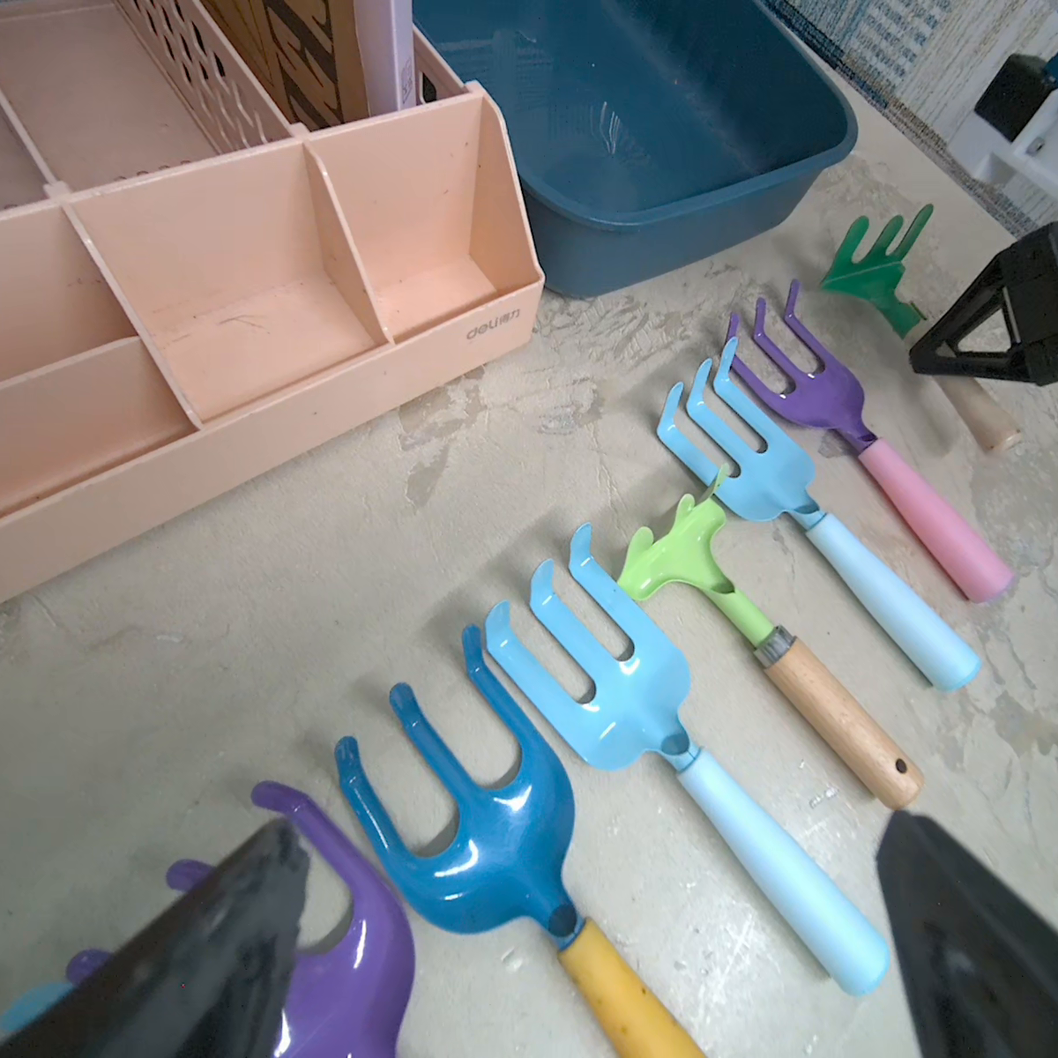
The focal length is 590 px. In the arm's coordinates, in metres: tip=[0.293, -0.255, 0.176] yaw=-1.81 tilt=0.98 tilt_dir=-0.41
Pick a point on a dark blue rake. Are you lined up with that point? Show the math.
Dark blue rake: pixel (479, 824)
Spot straight below the gripper: (506, 848)
Offset right in the image ~ -0.010 m
Offset up in the image ~ 0.008 m
Image right, in the arm's axes = (cos(yaw), sin(yaw)) = (cos(-1.81), sin(-1.81)) = (-0.237, -0.972)
Image up, in the arm's axes = (-sin(yaw), cos(yaw)) = (0.972, -0.237)
Move = offset right * image right + offset up * image up = -0.010 * (-0.237, -0.972) + 0.008 * (0.972, -0.237) = (0.010, 0.008) m
New position = tip + move = (0.293, -0.255) + (0.010, 0.008) = (0.303, -0.247) m
Distance to move = sqrt(0.010**2 + 0.008**2) = 0.013 m
Lined up (within 0.02 m)? 0.013 < 0.02, so yes
